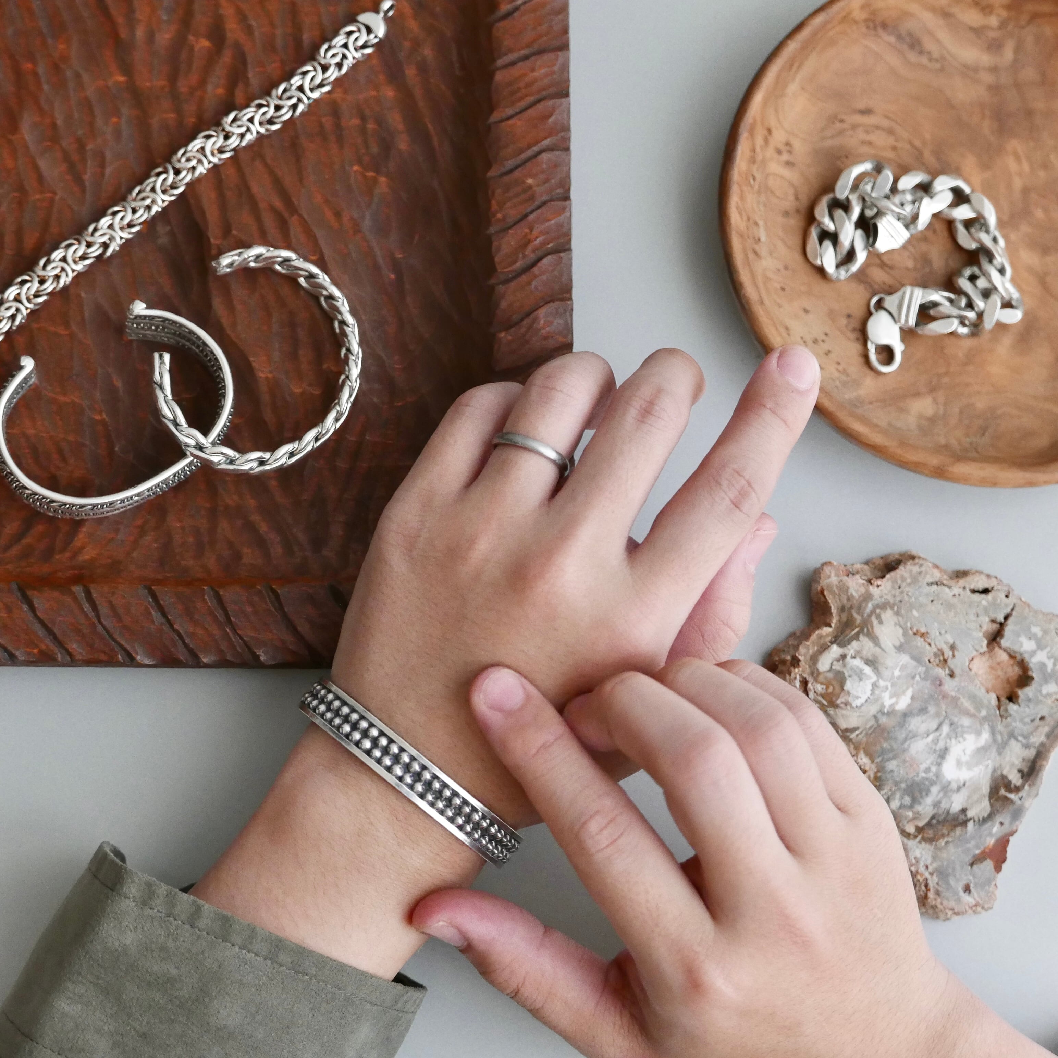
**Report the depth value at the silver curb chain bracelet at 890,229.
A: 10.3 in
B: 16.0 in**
B

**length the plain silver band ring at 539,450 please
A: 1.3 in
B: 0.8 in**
B

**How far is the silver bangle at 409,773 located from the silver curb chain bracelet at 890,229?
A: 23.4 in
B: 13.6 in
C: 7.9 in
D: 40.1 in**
C

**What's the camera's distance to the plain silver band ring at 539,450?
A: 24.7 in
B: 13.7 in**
B

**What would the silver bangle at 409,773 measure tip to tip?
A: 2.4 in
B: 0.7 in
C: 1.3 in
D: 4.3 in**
A

